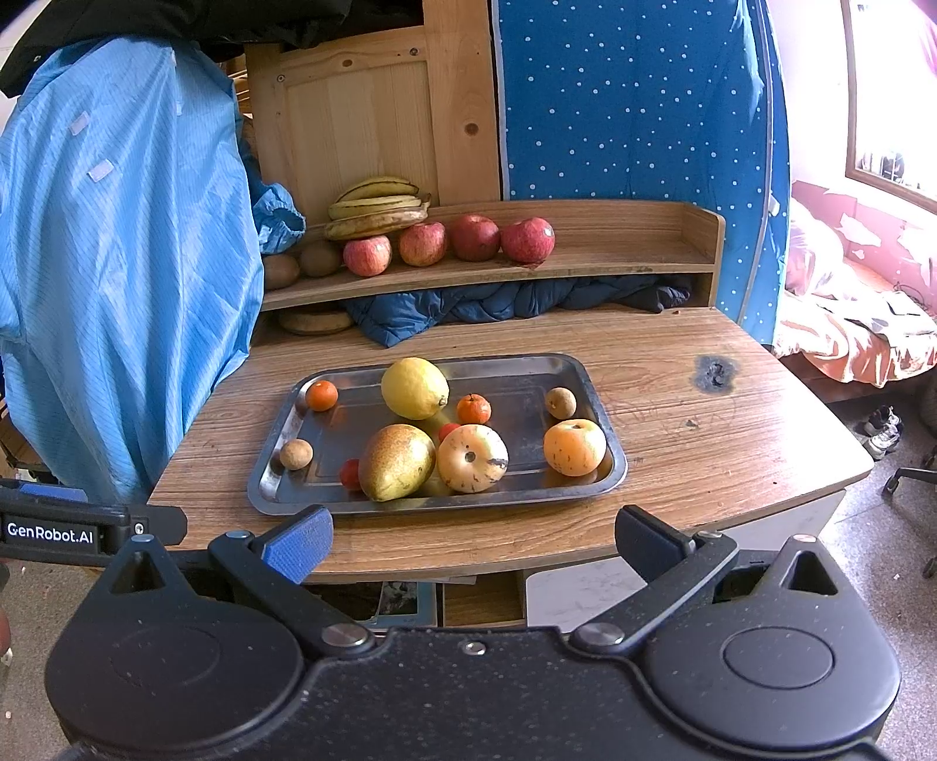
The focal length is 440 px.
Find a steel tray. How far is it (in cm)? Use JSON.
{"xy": [581, 377], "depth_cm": 42.2}
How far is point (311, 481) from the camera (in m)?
0.347
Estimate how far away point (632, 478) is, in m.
0.327
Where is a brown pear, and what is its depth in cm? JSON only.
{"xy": [397, 461], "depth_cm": 29.9}
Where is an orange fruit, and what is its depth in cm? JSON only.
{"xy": [574, 446], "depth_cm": 31.3}
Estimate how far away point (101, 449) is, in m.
0.345
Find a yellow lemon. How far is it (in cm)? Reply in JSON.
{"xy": [414, 388], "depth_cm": 38.1}
